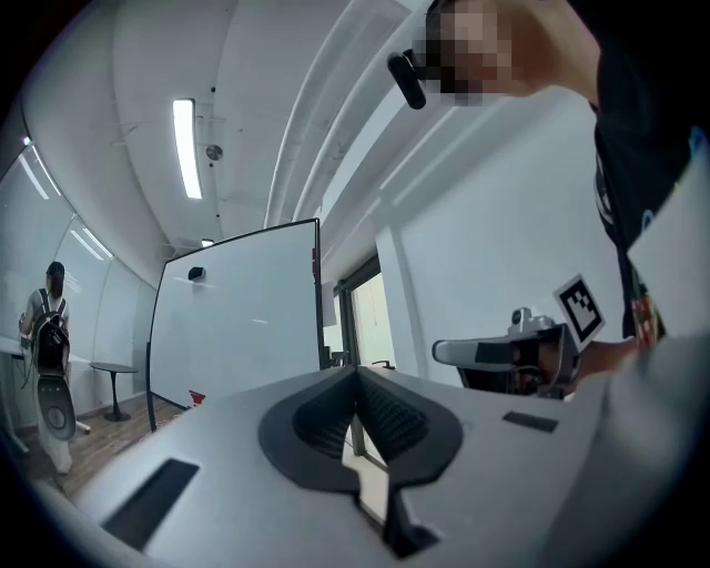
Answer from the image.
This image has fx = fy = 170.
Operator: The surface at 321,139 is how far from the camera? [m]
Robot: 1.118 m
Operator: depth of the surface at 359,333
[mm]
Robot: 1452 mm
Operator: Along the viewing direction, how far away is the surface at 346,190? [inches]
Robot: 38.1 in
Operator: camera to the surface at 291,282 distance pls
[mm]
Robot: 668 mm
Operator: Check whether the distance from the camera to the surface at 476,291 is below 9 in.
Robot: no
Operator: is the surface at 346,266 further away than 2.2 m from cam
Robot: no
